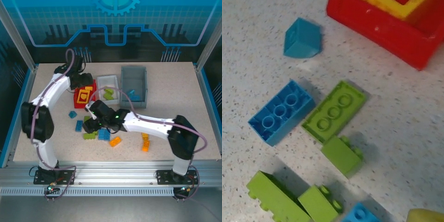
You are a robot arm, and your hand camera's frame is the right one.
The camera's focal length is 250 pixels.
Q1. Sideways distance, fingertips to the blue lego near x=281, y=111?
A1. Left 2.9 centimeters

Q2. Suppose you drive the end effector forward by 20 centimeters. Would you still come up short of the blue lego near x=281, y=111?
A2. No

